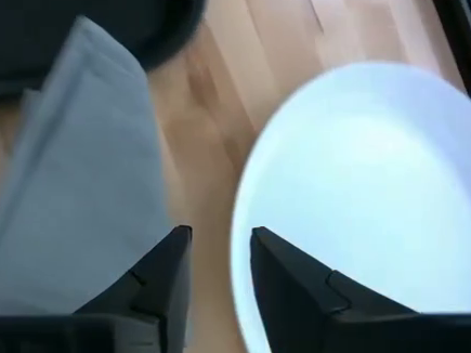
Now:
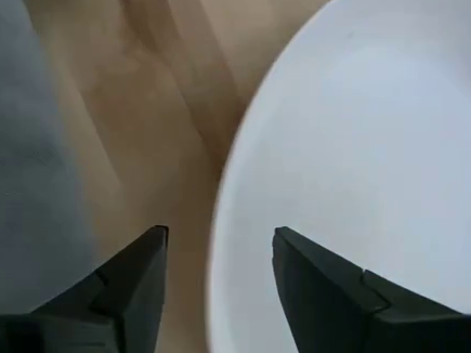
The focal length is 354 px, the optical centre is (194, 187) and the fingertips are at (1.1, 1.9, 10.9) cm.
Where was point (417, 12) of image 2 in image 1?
[376, 91]
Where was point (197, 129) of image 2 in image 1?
[229, 157]
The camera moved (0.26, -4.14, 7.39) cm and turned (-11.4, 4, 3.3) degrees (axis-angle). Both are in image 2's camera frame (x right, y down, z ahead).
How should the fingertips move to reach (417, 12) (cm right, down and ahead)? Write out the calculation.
Match in image 1: (376, 91)
Lens distortion: small
Without the rotation = (376, 91) rotated by (11.4, -4, -3.3) degrees = (351, 4)
Parallax in x = 351 - 417 = -66 px
Pixels from centre = 351 - 194 = 157 px
Depth = (focal length * move right - pixels from centre * move ahead) / parallax = (354 * 0.26 - 157 * 7.39) / (-66) = (92.04 - 1160.23) / (-66) = -1068.19 / (-66) = 16.2 cm
Right of the camera: about 10.4 cm
Down from the camera: about -8.1 cm
From the fingertips = (right, down, depth) - fingertips = (10.4, -8.1, 16.2) - (1.1, 1.9, 10.9) = (9.3, -10.0, 5.3) cm
Would the fingertips close on that exact spot? no
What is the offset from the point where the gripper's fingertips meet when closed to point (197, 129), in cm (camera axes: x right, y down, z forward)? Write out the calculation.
Match in image 1: (229, 157)
Lens distortion: small
Without the rotation = (229, 157) rotated by (11.4, -4, -3.3) degrees = (201, 83)
Parallax in y = 83 - 129 = -46 px
Pixels from centre = 83 - 187 = -104 px
Depth = (focal length * move down - pixels from centre * move ahead) / parallax = (354 * (-4.14) - (-104) * 7.39) / (-46) = (-1465.56 - (-768.56)) / (-46) = -697 / (-46) = 15.2 cm
Right of the camera = (x - centre x) * depth / focal length = (197 - 194) * 15.2 / 354 = 0.1 cm
Down from the camera = (y - centre y) * depth / focal length = (129 - 187) * 15.2 / 354 = -2.5 cm
From the fingertips = (right, down, depth) - fingertips = (0.1, -2.5, 15.2) - (1.1, 1.9, 10.9) = (-1.0, -4.4, 4.3) cm
Would the fingertips close on that exact spot? no
